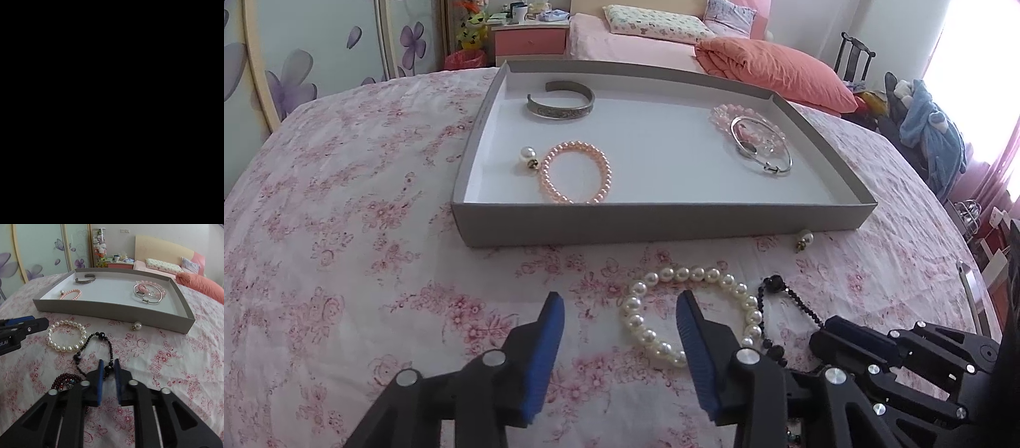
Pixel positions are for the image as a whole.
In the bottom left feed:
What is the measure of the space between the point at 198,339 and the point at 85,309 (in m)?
0.214

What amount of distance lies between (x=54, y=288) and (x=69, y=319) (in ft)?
0.475

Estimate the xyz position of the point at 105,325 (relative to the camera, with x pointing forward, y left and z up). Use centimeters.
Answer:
(17.1, 1.0, 1.7)

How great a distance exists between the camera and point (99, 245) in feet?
4.632

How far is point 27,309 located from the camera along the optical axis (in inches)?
8.70

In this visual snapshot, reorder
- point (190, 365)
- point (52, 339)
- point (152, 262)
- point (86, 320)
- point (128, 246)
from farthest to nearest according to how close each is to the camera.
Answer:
point (128, 246) → point (152, 262) → point (86, 320) → point (52, 339) → point (190, 365)

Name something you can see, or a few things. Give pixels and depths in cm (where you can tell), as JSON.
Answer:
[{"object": "loose pearl earring", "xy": [137, 326], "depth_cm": 16.0}, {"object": "grey tray", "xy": [185, 326], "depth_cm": 14.3}, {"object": "black bead strand", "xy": [92, 336]}]

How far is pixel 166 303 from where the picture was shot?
21.3 cm

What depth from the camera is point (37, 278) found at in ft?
1.407

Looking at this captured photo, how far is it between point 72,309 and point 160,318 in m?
0.151

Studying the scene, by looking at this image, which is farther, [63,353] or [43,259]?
[43,259]

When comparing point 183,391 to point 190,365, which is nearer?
point 183,391

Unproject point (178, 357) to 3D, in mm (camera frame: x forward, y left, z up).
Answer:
(132, -98, -31)

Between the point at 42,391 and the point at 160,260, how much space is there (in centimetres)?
227.0

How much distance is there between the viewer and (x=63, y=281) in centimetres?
27.2

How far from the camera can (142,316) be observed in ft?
0.507

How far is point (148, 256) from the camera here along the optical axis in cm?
149.0

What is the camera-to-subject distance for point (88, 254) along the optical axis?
162.1 cm
